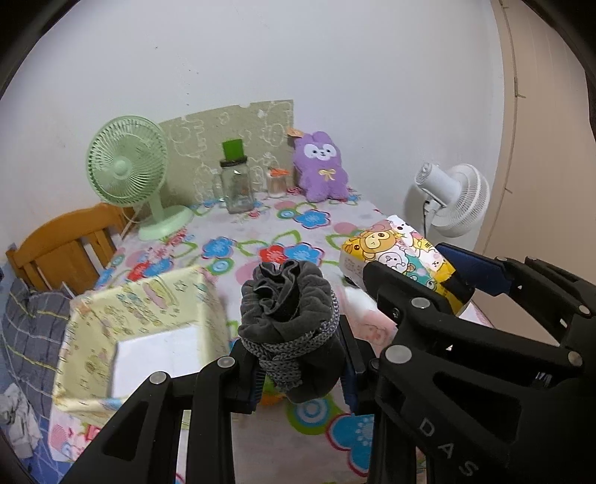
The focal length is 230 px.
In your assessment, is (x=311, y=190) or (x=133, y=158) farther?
(x=311, y=190)

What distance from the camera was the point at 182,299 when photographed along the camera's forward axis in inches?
10.00

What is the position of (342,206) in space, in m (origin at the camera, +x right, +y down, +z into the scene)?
(0.107, -0.138, 0.571)

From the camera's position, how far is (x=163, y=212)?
542 mm

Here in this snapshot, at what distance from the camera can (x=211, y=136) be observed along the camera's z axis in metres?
0.558

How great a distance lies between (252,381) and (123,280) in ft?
1.549

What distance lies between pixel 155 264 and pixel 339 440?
1.490 feet

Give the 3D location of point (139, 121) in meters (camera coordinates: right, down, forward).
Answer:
(-0.328, -0.283, 0.316)

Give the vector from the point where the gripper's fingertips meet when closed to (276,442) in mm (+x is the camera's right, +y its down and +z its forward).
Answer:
(-24, 145, 42)

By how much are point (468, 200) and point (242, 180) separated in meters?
0.689

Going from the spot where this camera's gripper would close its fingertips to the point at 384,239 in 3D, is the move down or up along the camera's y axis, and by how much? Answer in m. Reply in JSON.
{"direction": "up", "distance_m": 0.046}

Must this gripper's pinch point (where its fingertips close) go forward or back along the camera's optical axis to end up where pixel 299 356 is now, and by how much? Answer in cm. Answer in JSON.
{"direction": "back", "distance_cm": 5.5}

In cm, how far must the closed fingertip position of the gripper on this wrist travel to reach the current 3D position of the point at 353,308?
17.1

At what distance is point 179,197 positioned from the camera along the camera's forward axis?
63.5 cm

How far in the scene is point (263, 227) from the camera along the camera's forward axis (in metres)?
0.501

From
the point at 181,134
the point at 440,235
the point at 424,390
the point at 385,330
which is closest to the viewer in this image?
the point at 424,390

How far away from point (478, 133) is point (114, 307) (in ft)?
4.432

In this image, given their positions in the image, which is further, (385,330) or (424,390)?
(385,330)

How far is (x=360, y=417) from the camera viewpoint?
0.620ft

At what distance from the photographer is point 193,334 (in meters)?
0.269

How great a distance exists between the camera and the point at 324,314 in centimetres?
7.9

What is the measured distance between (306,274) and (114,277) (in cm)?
51.6

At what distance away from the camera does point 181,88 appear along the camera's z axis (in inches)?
17.42

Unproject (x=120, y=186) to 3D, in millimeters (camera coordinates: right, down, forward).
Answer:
(-388, -160, 365)

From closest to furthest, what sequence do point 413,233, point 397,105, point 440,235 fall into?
point 413,233, point 397,105, point 440,235

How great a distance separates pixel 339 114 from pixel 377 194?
330 mm

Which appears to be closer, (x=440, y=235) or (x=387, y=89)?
(x=387, y=89)
